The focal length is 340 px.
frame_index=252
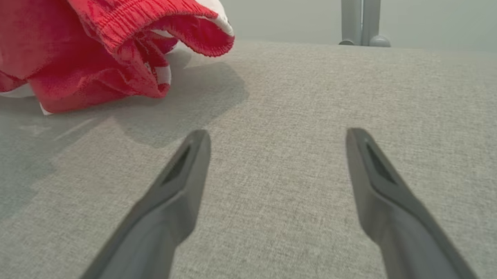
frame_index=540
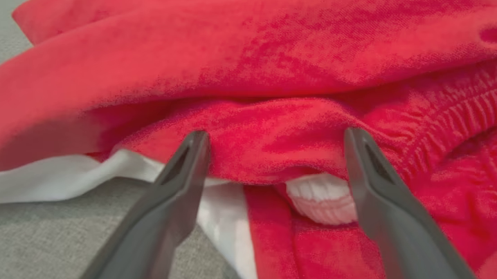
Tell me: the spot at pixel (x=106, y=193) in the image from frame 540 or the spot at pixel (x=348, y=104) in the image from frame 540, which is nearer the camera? the spot at pixel (x=348, y=104) in the image from frame 540
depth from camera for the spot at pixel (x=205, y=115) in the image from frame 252 27.7 centimetres
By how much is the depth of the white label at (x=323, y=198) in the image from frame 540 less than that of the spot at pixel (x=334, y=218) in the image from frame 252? 6.7 centimetres
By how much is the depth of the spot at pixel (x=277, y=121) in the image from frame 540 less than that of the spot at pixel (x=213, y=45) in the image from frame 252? 15.0 centimetres
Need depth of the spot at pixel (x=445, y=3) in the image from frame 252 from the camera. 53.0 centimetres
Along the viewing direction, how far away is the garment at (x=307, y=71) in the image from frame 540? 11.6 centimetres
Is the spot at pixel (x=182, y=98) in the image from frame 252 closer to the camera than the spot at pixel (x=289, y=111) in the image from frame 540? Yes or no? no
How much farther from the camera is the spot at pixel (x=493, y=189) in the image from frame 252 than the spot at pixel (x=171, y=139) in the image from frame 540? 5.3 centimetres
